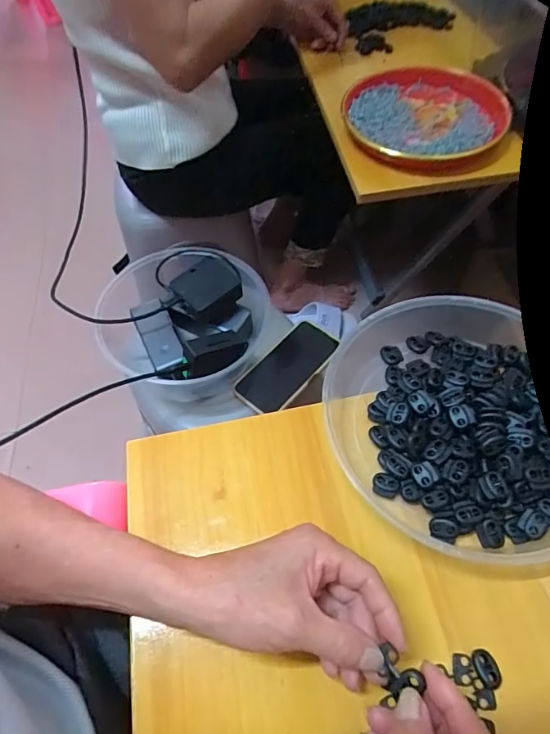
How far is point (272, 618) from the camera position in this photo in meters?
0.26

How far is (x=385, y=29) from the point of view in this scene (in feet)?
2.79

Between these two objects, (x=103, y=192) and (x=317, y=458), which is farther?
(x=103, y=192)

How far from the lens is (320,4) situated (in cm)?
88.6

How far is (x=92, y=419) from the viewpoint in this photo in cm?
99.2

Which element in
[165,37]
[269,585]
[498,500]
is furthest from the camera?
[165,37]

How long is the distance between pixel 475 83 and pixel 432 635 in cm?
71.9

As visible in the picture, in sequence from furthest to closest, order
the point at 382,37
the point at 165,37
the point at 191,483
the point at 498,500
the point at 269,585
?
the point at 382,37, the point at 165,37, the point at 191,483, the point at 498,500, the point at 269,585

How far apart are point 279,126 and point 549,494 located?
680mm

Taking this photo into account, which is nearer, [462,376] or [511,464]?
[511,464]

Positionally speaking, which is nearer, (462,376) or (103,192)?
(462,376)

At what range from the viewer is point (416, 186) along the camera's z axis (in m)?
0.60

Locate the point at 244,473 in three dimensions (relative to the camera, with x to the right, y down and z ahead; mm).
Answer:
(-26, 89, 384)

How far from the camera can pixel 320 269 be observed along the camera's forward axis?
1.06 meters

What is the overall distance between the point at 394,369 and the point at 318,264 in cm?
66.7

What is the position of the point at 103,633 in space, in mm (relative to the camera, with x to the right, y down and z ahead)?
(-143, 222, 382)

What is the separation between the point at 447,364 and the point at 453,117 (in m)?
0.44

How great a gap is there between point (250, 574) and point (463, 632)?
6.37 inches

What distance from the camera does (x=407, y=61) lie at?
0.77m

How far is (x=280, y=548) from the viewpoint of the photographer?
28.6 cm

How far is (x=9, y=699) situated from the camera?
0.26 metres

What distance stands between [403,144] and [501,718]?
2.065 ft

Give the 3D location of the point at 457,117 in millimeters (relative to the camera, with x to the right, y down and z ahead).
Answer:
(263, -359, 662)
